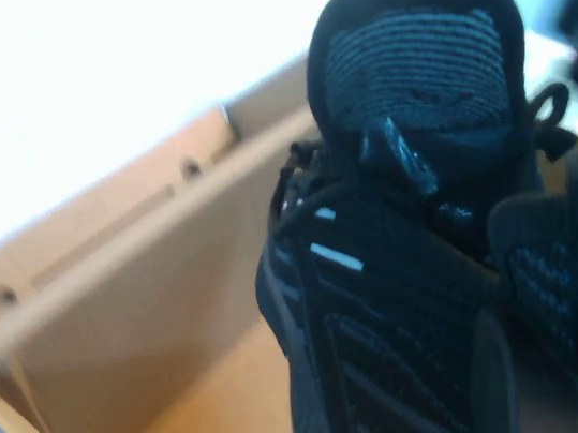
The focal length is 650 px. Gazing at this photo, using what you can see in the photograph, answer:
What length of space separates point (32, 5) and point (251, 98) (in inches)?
7.55

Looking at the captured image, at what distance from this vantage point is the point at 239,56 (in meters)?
0.599

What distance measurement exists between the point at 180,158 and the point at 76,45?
0.398ft

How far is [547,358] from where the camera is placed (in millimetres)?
86

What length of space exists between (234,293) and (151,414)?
0.089m

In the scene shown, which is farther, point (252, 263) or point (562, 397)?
point (252, 263)

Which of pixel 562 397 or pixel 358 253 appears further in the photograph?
pixel 358 253

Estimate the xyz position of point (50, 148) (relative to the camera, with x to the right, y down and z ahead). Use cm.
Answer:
(-18.0, -5.2, 49.5)

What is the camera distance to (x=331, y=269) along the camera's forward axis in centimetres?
15.7

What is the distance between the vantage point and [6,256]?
0.475m

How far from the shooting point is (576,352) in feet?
0.289

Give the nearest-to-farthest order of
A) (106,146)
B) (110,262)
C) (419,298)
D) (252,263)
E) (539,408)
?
1. (539,408)
2. (419,298)
3. (110,262)
4. (252,263)
5. (106,146)

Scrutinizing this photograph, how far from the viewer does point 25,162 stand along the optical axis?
484 mm

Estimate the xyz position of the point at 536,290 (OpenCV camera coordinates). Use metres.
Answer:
(0.038, 0.011, 0.098)

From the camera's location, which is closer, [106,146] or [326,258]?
[326,258]

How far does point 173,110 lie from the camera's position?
1.860 feet

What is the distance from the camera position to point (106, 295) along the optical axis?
0.344 m

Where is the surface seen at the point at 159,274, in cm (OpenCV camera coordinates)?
(-7.3, 3.3, 36.7)

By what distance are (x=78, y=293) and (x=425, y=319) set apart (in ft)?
0.758

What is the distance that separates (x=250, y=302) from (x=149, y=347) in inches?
3.30

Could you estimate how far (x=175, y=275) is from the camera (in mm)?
376

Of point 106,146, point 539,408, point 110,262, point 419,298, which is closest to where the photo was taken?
point 539,408

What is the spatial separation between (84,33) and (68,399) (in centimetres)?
26.9
